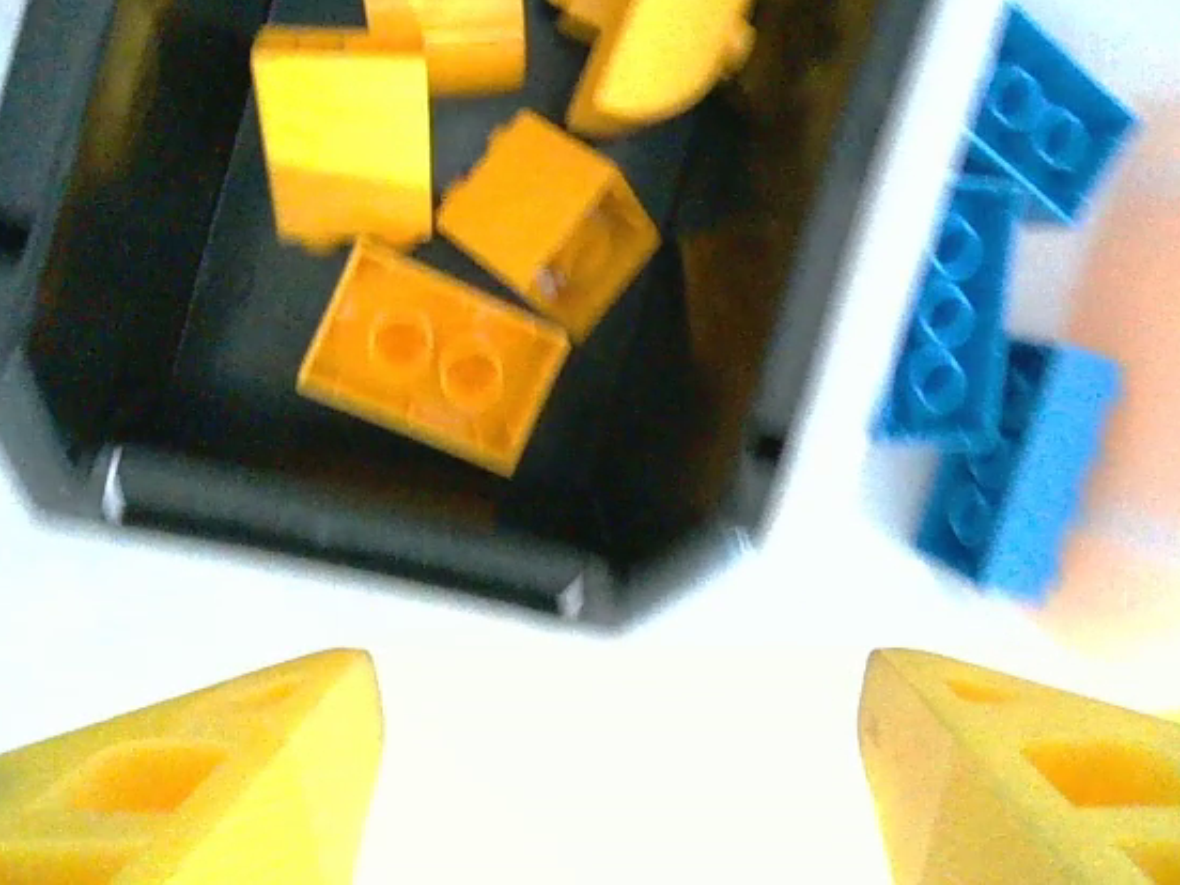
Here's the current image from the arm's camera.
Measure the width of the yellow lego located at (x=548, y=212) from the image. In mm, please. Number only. 42
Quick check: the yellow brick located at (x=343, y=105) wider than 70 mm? No
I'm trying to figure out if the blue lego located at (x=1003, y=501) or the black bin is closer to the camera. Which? black bin
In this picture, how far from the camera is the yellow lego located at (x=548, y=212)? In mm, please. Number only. 172
